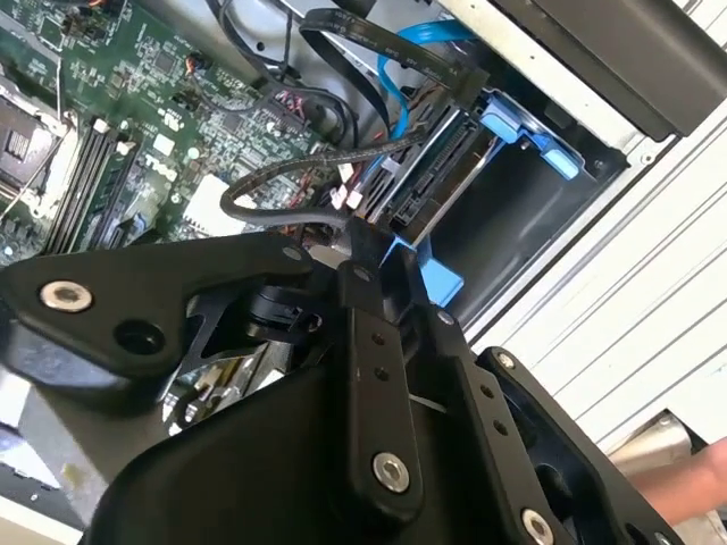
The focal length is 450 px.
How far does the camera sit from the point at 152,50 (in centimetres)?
31.3

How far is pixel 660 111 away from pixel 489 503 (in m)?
0.161

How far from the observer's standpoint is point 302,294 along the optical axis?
0.364 ft

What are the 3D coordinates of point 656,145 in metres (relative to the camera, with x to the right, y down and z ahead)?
(0.113, -0.048, 0.172)

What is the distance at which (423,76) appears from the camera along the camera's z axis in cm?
23.1

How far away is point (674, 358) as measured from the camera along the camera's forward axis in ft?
1.331

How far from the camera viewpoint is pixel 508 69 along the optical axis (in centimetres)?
18.1

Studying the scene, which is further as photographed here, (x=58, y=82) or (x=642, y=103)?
(x=58, y=82)

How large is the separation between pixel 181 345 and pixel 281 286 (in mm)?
37

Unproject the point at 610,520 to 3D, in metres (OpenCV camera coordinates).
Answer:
(0.045, 0.045, 0.080)

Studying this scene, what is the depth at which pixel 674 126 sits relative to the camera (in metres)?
0.166

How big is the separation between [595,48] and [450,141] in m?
0.063

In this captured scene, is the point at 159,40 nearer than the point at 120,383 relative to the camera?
No

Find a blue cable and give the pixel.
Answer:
(432,32)

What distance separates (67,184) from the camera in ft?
1.169

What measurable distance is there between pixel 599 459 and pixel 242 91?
31.0 centimetres

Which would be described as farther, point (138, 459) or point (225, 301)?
point (225, 301)

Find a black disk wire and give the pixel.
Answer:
(284, 170)

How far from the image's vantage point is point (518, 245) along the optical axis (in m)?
0.225
